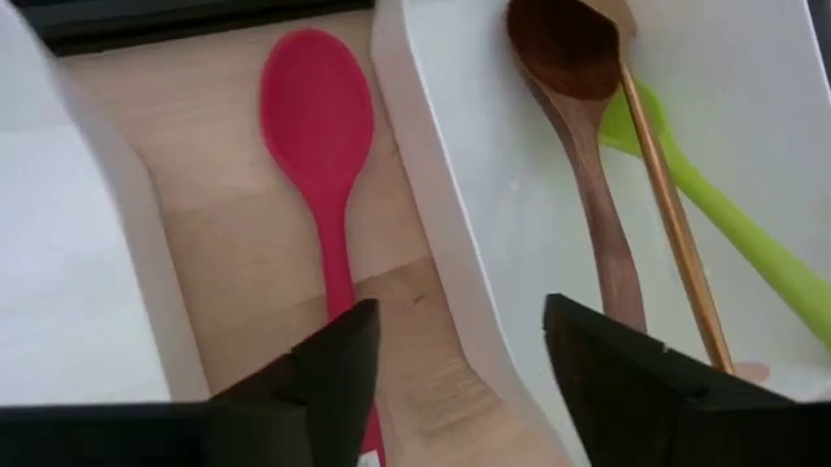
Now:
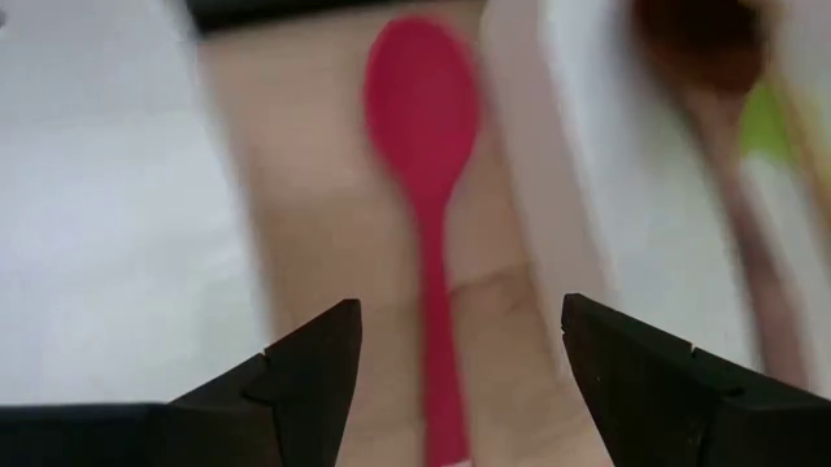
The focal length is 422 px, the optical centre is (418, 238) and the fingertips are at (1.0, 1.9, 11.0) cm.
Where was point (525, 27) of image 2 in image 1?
[399, 41]
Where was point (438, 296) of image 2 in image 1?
[344, 294]
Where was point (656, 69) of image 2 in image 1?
[526, 78]
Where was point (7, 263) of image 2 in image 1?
out of view
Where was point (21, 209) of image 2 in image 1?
out of view
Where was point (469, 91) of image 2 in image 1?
[364, 98]
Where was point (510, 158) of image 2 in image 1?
[406, 159]
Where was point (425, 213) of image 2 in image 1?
[325, 214]
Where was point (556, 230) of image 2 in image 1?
[446, 225]
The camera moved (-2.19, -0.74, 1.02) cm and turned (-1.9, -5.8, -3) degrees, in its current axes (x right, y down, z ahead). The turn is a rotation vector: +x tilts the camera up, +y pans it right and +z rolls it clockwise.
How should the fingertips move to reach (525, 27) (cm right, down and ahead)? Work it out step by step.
Same point in image 1: (399, 41)
Lens distortion: small
Without the rotation = (399, 41) rotated by (1.9, 5.8, 3) degrees = (453, 24)
Shift in x = 453 − 525 = -72 px
Pixels from centre = 453 − 418 = 35 px
Depth = (focal length × move right − pixels from centre × move ahead) ÷ shift = (422 × (-2.19) − 35 × 1.02) ÷ (-72) = (-924.18 − 35.7) ÷ (-72) = -959.88 ÷ (-72) = 13.3 cm
Right of the camera = (x − centre x) × depth ÷ focal length = (525 − 418) × 13.3 ÷ 422 = 3.4 cm
Down from the camera = (y − centre y) × depth ÷ focal length = (27 − 238) × 13.3 ÷ 422 = -6.7 cm
Offset = (right, down, depth) − fingertips = (3.4, -6.7, 13.3) − (1.0, 1.9, 11.0) = (2.4, -8.6, 2.3) cm
Between the fingers? no
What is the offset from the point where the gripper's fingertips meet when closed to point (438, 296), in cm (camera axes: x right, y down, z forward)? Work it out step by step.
Same point in image 1: (344, 294)
Lens distortion: small
Without the rotation = (344, 294) rotated by (1.9, 5.8, 3) degrees = (385, 276)
Shift in x = 385 − 438 = -53 px
Pixels from centre = 385 − 418 = -33 px
Depth = (focal length × move right − pixels from centre × move ahead) ÷ shift = (422 × (-2.19) − (-33) × 1.02) ÷ (-53) = (-924.18 − (-33.66)) ÷ (-53) = -890.52 ÷ (-53) = 16.8 cm
Right of the camera = (x − centre x) × depth ÷ focal length = (438 − 418) × 16.8 ÷ 422 = 0.8 cm
Down from the camera = (y − centre y) × depth ÷ focal length = (296 − 238) × 16.8 ÷ 422 = 2.3 cm
Offset = (right, down, depth) − fingertips = (0.8, 2.3, 16.8) − (1.0, 1.9, 11.0) = (-0.2, 0.4, 5.8) cm
Between the fingers? no
